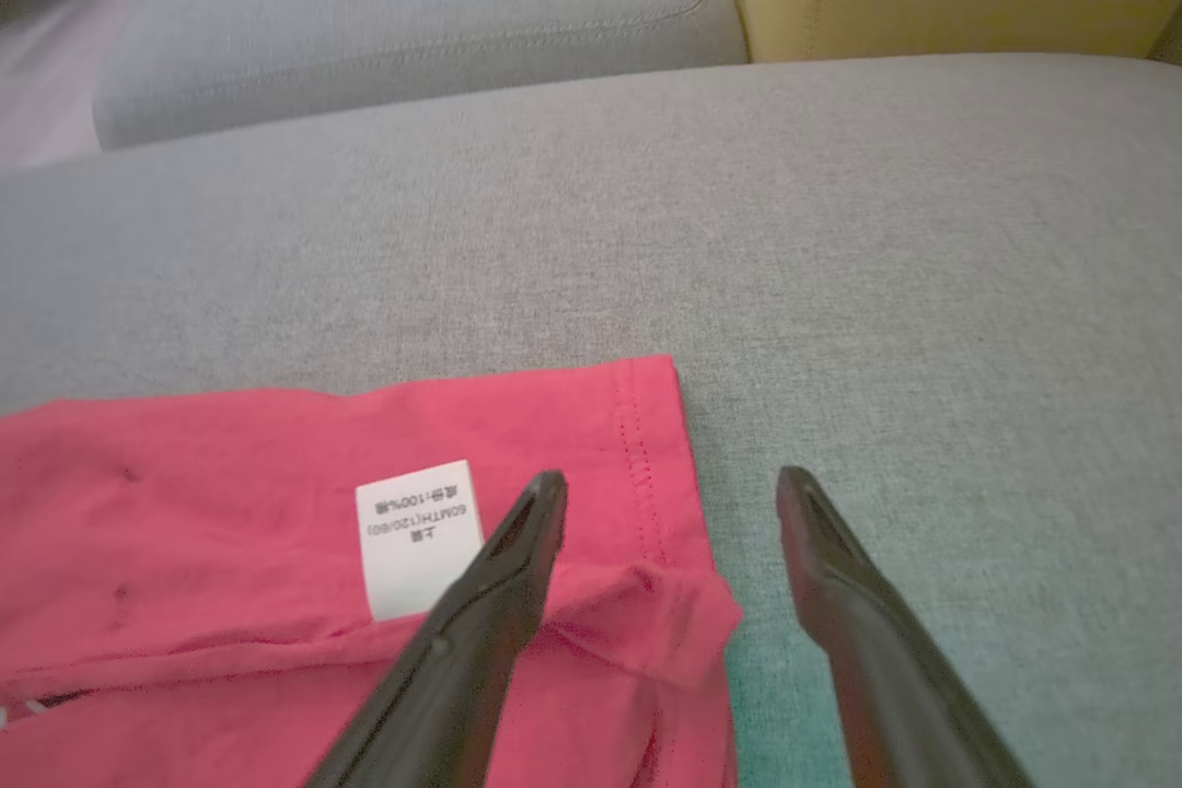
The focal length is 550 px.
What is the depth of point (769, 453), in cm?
16.5
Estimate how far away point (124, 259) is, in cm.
24.7
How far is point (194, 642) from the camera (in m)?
0.132
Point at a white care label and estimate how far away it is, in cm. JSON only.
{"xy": [418, 537], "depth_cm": 14.8}
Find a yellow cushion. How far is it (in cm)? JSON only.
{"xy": [943, 27], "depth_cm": 33.9}
